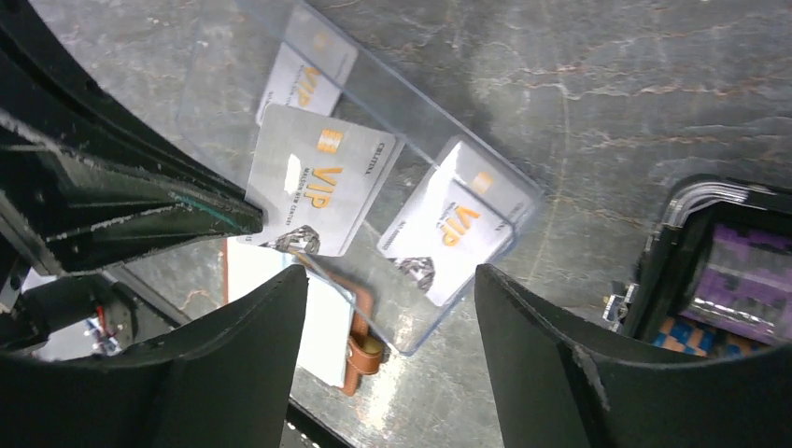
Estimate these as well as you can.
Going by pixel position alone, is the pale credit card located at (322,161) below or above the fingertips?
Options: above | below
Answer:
above
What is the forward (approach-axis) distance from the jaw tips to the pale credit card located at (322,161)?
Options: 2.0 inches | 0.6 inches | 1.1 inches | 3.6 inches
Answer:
2.0 inches
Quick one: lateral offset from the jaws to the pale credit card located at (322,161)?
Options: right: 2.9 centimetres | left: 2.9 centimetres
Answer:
left: 2.9 centimetres
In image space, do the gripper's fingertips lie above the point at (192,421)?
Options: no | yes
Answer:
yes
